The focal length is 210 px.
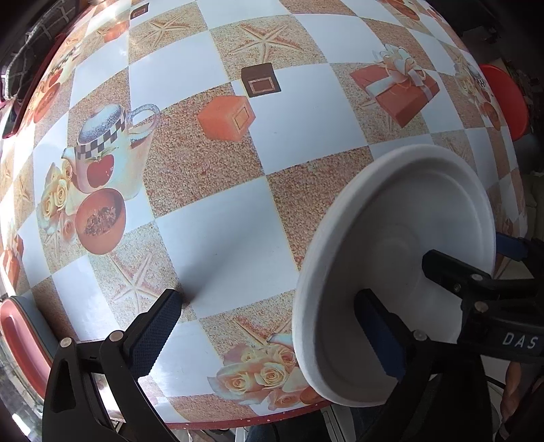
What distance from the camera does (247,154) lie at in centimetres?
11.3

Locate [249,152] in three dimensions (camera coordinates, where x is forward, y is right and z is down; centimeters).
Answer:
(11.3, -1.1, -4.4)

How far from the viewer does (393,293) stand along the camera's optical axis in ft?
0.39

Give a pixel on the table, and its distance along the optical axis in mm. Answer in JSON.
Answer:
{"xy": [237, 163], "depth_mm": 113}

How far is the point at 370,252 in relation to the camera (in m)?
0.11

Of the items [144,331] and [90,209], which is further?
[90,209]

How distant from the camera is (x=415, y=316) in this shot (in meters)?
0.12

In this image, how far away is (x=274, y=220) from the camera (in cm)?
11.7

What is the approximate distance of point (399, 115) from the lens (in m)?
0.12

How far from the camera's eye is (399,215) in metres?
0.11

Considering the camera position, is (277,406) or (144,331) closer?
(144,331)

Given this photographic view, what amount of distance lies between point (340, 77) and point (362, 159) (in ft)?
0.20

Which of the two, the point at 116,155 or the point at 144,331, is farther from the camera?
the point at 116,155

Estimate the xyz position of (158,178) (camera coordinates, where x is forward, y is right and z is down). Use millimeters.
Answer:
(111, -65, -31)

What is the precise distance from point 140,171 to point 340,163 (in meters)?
0.12

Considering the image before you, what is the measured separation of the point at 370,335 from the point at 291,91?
0.471 feet

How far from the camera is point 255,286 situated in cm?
12.1

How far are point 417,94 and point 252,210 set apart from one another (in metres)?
0.17
